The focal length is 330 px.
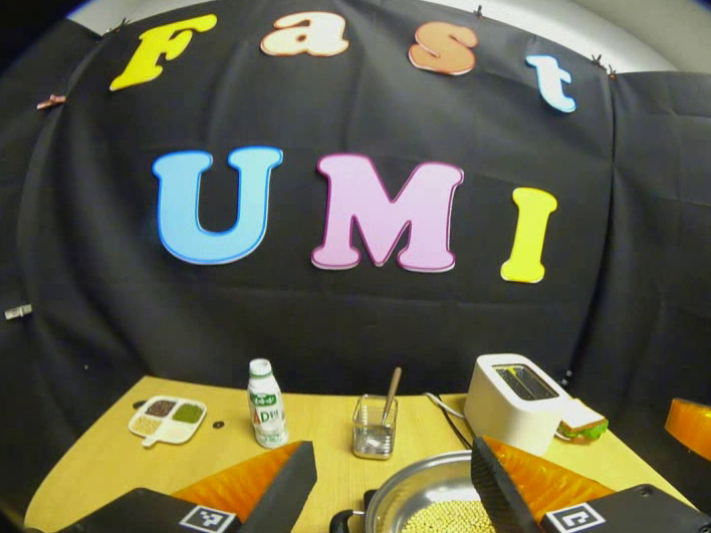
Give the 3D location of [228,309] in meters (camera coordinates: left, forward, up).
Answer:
(0.328, 0.774, -0.118)

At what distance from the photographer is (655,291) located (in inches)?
26.22

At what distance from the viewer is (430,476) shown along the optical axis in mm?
319

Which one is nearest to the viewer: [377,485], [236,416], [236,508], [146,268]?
[236,508]

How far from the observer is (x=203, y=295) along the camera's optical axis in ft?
2.499

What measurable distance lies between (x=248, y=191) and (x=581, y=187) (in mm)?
977

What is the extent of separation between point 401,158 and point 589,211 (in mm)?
648

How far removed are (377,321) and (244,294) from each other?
0.349m

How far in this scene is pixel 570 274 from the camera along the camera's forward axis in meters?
0.853

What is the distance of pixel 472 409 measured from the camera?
0.579 meters

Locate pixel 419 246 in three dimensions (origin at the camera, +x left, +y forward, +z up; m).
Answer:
(-0.160, 0.799, 0.059)

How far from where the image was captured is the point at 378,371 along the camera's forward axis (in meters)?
0.834

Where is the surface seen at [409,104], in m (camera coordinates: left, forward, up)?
(-0.127, 0.745, 0.489)

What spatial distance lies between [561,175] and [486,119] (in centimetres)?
30.4

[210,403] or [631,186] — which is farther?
[631,186]

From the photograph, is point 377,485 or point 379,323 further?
point 379,323

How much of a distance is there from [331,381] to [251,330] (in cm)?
26.9

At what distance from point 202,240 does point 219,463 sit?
57.2cm

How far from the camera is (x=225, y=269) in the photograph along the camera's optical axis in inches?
29.97

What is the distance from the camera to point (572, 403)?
521mm

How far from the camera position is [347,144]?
75.0 centimetres

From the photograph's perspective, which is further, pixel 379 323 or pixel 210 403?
pixel 379 323

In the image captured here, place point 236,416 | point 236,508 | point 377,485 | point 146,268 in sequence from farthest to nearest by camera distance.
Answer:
point 146,268 → point 236,416 → point 377,485 → point 236,508
